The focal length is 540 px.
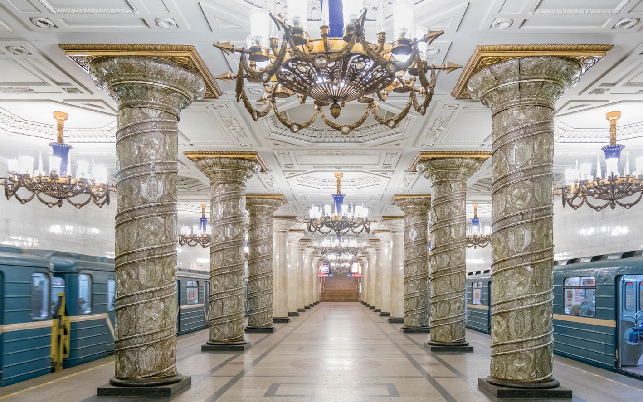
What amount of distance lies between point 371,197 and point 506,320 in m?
12.2

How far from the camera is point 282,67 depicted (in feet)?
14.8

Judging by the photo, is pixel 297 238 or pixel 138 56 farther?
pixel 297 238

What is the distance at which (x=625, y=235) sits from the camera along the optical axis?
14066 mm

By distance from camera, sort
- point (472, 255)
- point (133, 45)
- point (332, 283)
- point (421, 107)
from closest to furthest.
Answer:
point (421, 107)
point (133, 45)
point (472, 255)
point (332, 283)

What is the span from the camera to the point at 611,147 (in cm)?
1005

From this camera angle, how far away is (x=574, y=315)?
11.0 meters

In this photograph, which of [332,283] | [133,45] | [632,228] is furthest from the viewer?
[332,283]

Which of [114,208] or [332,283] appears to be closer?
[114,208]

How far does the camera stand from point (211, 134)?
1096 centimetres

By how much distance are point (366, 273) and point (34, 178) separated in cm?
3967

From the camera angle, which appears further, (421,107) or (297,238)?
(297,238)

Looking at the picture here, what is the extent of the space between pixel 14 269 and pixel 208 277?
12.6 m

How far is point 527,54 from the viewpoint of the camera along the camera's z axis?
6.93 m

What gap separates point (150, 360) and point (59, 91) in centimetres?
460

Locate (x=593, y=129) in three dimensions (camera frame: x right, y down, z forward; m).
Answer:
(5.62, -1.47, 11.05)

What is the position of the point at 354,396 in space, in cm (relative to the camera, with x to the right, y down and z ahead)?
(46, 270, 747)

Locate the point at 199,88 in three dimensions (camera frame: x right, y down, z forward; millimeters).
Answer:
(-1750, -1613, 7846)

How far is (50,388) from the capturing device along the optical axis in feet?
26.8

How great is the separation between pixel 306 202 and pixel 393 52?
16.3 meters

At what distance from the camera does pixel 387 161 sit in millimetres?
13519

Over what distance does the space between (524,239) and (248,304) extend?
1138 centimetres

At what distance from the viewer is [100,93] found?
8957mm
